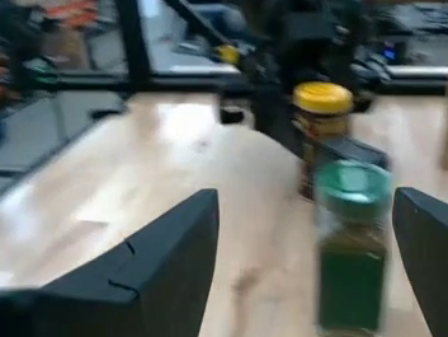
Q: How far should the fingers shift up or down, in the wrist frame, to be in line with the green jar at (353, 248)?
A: 8.1 cm down.
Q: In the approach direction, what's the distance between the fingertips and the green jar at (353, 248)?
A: 10.0 cm.
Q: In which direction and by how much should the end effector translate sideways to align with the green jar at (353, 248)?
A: 3.7 cm to the right.
